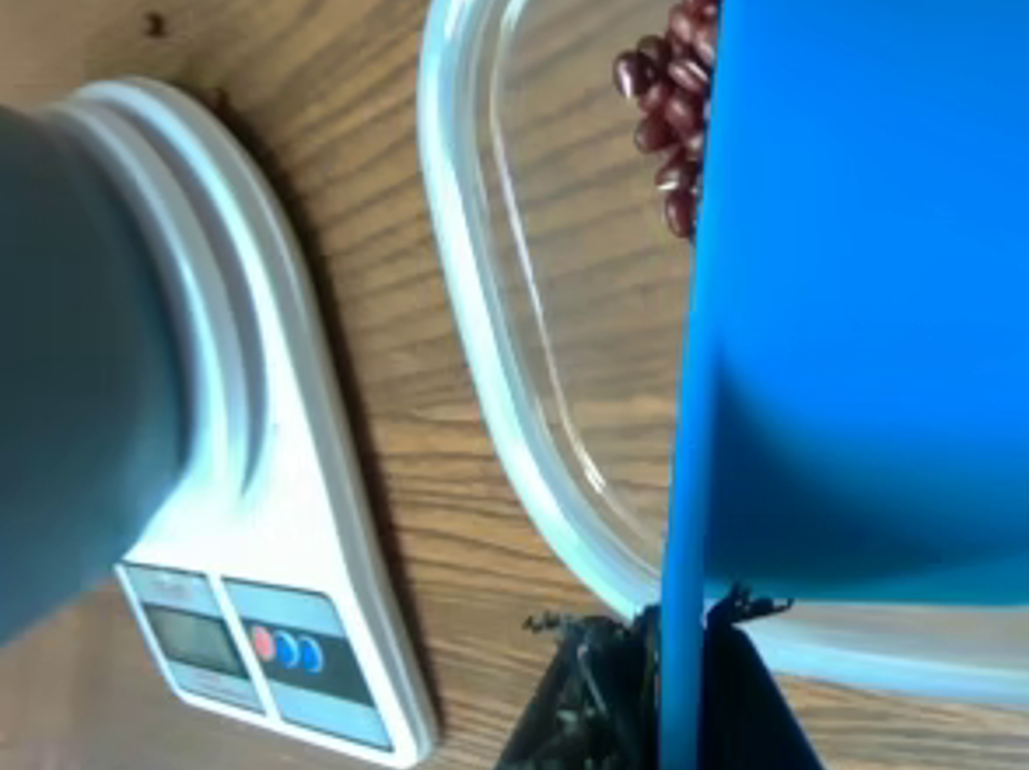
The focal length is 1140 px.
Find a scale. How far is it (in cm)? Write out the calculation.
Pixel: (257, 582)
Opposite edges: (116, 81), (303, 741)
Size in the image = sqrt((303 - 116)^2 + (741 - 81)^2) = 686 px
Real size: about 21.8 cm
Depth = focal length * real size / size in the image = 1140 * 21.8 / 686 = 36.2 cm
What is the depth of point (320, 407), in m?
0.320
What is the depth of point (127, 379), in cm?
28.8
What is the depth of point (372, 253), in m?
0.315
